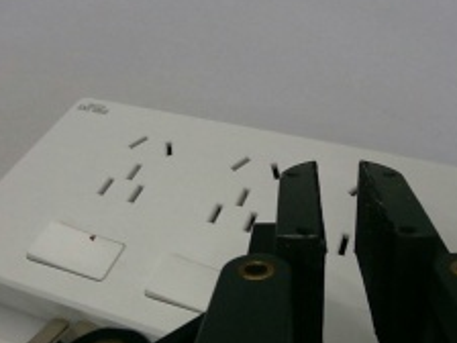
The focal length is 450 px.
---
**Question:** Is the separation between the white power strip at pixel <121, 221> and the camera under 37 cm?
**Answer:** Yes.

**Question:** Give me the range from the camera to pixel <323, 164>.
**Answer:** 15.8 cm.

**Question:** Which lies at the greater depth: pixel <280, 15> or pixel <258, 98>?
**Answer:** Pixel <280, 15>.

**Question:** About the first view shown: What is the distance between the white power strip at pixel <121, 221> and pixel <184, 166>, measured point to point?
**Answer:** 3.0 cm.

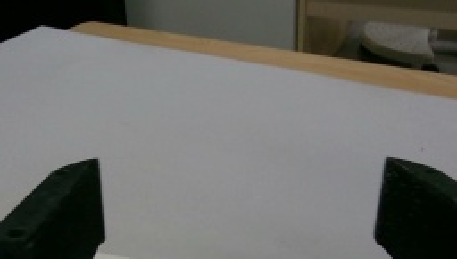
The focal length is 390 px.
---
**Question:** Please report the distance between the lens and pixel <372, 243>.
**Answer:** 24.0 cm.

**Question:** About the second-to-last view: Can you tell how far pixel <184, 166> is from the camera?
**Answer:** 16.9 cm.

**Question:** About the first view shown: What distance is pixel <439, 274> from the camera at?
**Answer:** 6.3 cm.

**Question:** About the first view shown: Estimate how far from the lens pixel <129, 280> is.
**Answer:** 14.0 cm.

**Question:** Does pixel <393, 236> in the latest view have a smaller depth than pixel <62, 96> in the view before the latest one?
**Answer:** Yes.

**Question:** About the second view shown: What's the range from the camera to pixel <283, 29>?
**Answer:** 157.2 cm.

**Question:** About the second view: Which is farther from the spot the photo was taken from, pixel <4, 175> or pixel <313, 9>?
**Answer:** Pixel <313, 9>.

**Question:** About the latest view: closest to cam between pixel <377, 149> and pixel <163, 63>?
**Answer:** Pixel <377, 149>.

